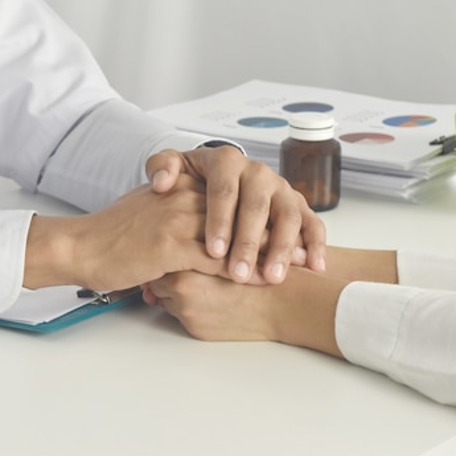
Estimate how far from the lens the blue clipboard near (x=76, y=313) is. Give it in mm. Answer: Roughly 1230 mm from the viewpoint.
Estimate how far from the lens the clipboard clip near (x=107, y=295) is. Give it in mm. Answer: Roughly 1259 mm from the viewpoint.
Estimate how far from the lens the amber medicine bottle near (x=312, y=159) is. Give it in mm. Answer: Roughly 1440 mm from the viewpoint.
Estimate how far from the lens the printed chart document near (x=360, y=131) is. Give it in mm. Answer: Roughly 1574 mm from the viewpoint.
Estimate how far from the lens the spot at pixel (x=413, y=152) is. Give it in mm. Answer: Roughly 1499 mm from the viewpoint.
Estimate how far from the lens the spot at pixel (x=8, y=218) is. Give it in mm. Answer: Roughly 1248 mm from the viewpoint.
